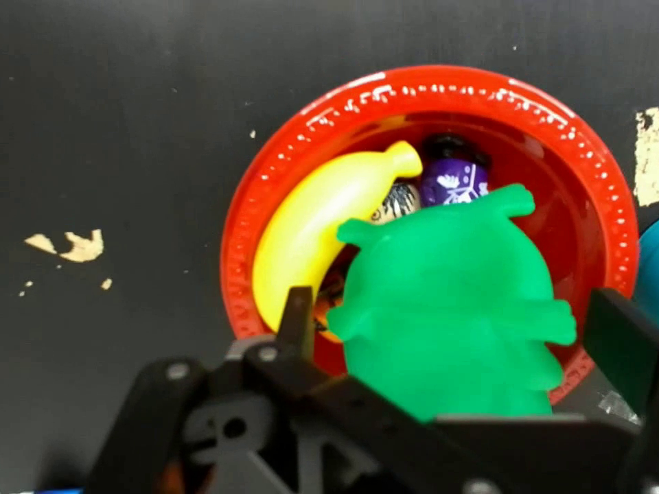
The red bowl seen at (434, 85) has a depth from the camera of 189 mm.
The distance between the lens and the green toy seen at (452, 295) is 161 mm.
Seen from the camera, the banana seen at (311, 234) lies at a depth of 198 mm.
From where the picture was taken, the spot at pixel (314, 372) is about 107 mm away.
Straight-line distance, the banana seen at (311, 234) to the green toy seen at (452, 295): 63 mm.
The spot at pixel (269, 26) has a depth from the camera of 227 mm.
